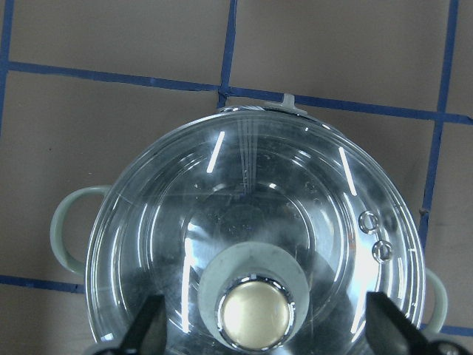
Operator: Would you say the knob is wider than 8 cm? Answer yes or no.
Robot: No.
